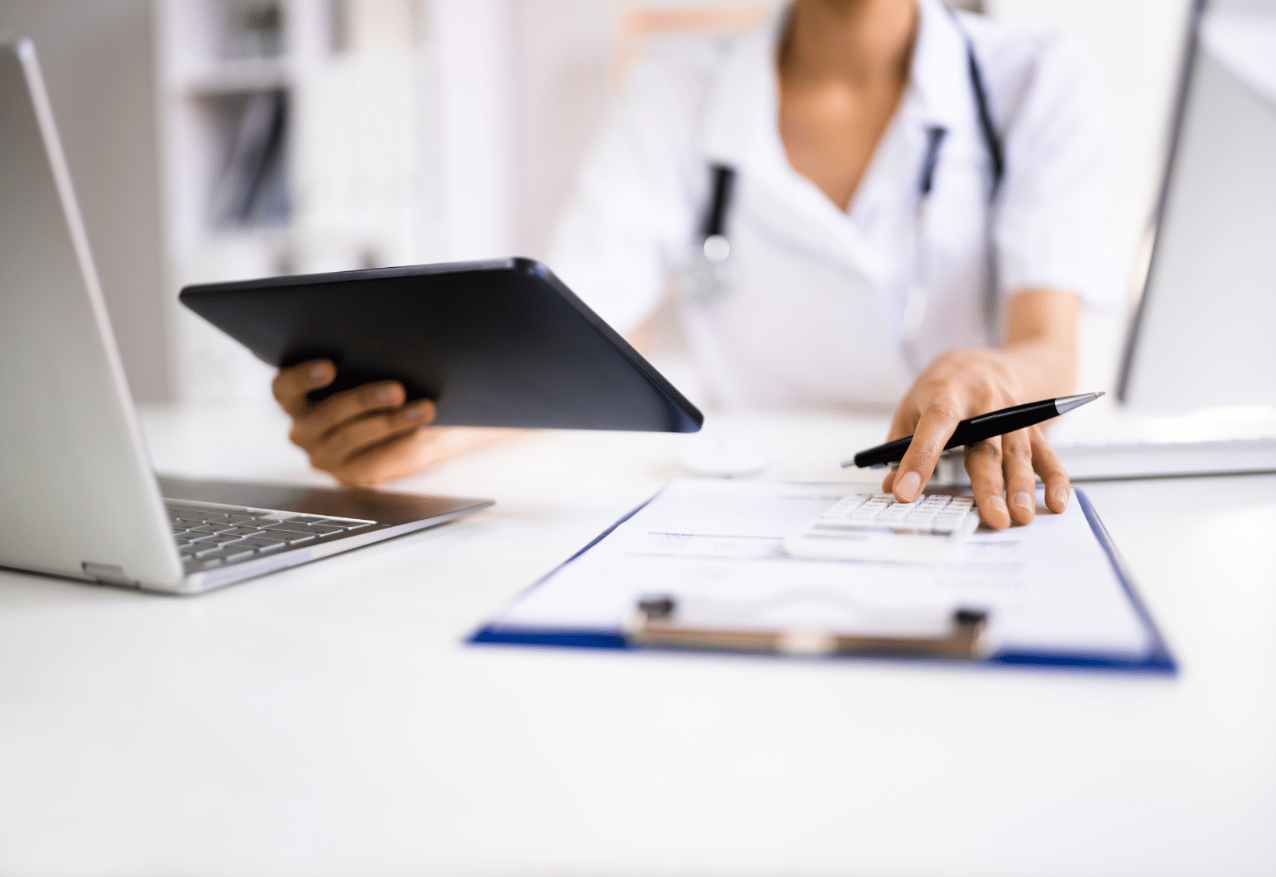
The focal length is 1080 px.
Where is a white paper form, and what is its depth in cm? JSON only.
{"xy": [841, 597], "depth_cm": 35.7}
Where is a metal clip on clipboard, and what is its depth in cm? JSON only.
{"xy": [801, 642], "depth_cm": 33.3}
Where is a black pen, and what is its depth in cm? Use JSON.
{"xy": [978, 429], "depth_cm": 50.8}
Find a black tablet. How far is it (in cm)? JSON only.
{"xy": [457, 343], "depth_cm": 52.0}
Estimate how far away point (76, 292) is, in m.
0.355
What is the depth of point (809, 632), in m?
0.333
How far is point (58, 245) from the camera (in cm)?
35.0
